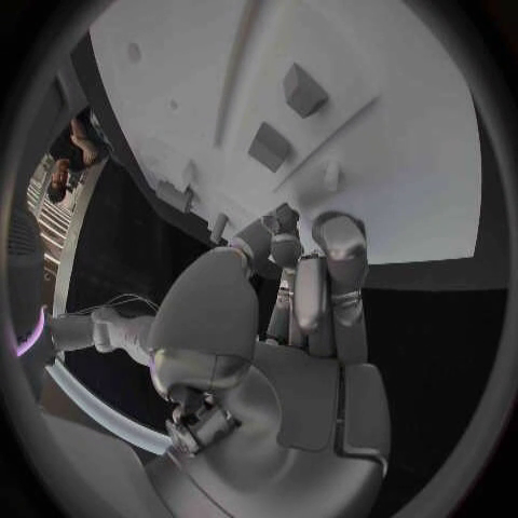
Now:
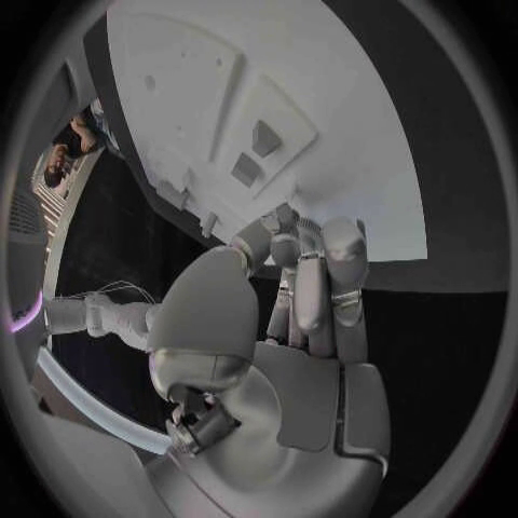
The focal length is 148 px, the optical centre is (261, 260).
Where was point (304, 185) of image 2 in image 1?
[349, 166]
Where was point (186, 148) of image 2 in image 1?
[184, 133]
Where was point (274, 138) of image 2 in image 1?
[318, 90]
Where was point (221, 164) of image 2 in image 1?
[232, 147]
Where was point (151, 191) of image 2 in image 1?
[153, 195]
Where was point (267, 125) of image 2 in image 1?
[305, 71]
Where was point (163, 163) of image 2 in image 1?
[160, 159]
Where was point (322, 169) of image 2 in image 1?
[374, 144]
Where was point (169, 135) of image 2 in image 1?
[163, 119]
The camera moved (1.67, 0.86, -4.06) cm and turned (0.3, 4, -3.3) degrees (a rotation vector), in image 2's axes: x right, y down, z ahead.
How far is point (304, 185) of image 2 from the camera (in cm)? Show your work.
Match in image 1: (349, 166)
Lens distortion: too large to triangulate
Estimated depth ≈ 13.1 cm
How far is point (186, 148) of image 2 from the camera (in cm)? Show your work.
Match in image 1: (184, 133)
Lens distortion: too large to triangulate
Estimated depth ≈ 14.3 cm
